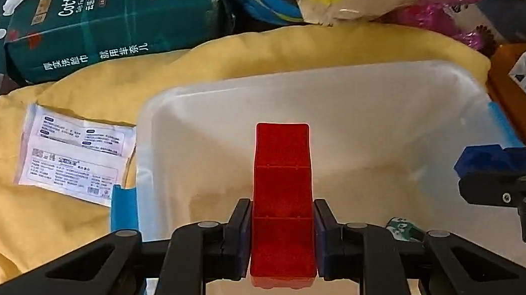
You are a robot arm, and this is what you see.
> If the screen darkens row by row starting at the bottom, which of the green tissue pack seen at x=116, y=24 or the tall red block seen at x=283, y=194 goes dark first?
The tall red block
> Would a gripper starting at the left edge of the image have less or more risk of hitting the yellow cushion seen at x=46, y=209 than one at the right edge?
More
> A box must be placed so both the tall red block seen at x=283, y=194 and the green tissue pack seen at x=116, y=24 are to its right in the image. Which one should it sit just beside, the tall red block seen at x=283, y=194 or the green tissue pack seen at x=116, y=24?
The green tissue pack
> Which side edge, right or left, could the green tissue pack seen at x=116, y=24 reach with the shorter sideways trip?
Left
